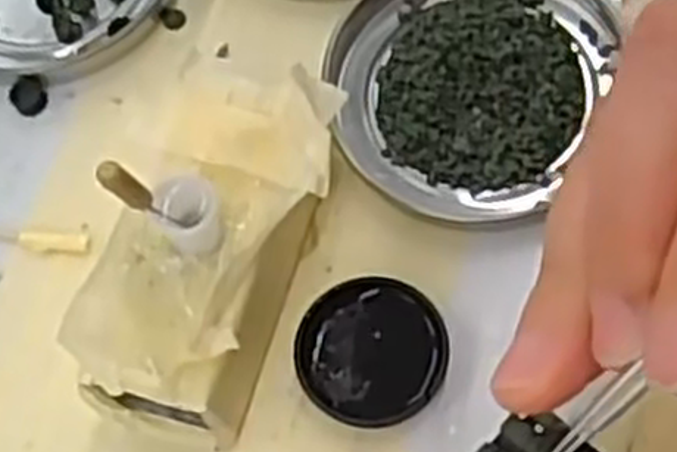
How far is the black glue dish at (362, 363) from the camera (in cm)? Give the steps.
Edge pixels: (293, 353), (449, 353)
True size ≈ 3.8 cm
Apparent size = 449 - 293 = 156 px
Focal length ≈ 1140 px
Distance = focal length · true size / apparent size = 1140 · 3.8 / 156 = 27.8 cm
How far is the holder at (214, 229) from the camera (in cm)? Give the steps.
Edge pixels: (293, 69), (161, 430)
True size ≈ 8.9 cm
Apparent size = √((293 - 161)² + (430 - 69)²) = 384 px
Distance = focal length · true size / apparent size = 1140 · 8.9 / 384 = 26.4 cm
